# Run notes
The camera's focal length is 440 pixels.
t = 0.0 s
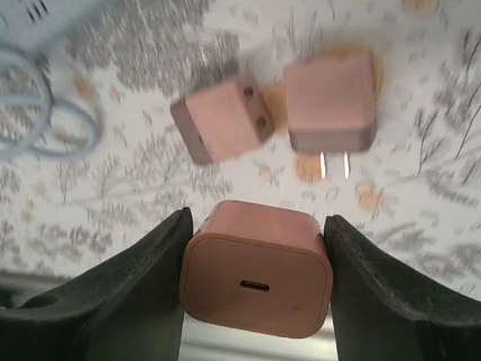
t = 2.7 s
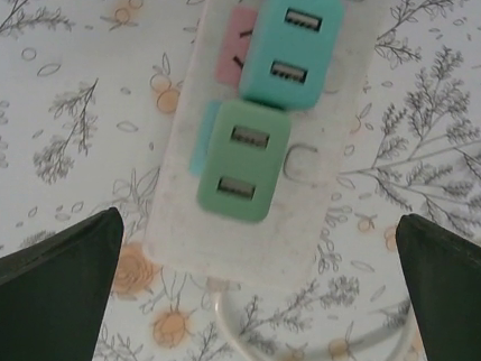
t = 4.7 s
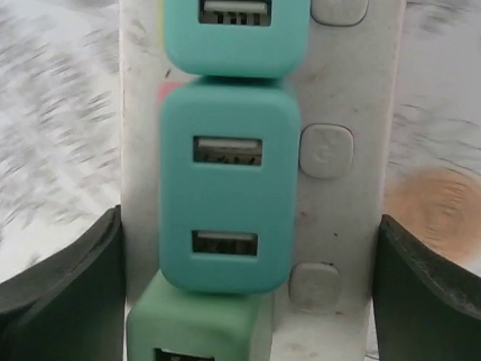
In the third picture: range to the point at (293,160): 93 mm
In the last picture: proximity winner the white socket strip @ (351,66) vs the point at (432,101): the white socket strip @ (351,66)
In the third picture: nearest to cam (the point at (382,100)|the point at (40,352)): the point at (40,352)
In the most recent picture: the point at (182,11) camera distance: 87 mm
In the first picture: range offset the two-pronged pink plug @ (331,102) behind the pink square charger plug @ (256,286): 88 mm
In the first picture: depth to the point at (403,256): 255 mm
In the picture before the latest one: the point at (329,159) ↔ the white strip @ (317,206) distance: 22 mm
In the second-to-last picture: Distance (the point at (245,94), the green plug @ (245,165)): 25 mm
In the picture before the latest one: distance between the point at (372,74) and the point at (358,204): 69 mm
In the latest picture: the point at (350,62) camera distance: 116 mm
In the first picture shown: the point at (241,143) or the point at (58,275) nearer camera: the point at (241,143)
